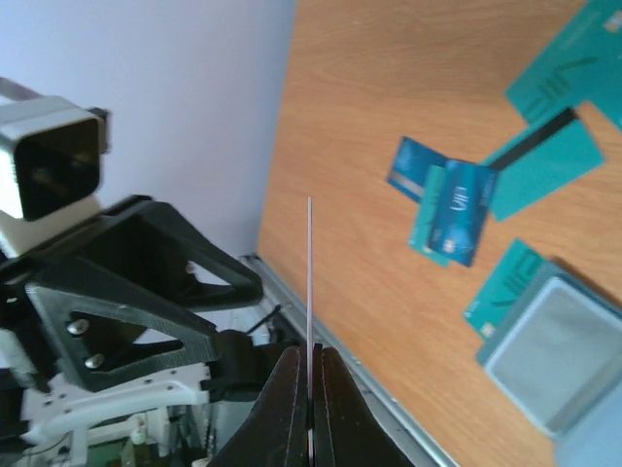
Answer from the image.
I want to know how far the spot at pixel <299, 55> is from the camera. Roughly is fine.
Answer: The depth is 620 millimetres.
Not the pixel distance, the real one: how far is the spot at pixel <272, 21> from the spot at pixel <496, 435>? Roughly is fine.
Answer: Estimated: 711 millimetres.
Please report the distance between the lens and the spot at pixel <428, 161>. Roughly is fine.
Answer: 373 millimetres, roughly.
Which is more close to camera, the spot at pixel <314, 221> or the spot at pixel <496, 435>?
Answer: Pretty sure it's the spot at pixel <496, 435>.
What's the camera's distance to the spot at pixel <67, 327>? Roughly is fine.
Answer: Maybe 159 millimetres.
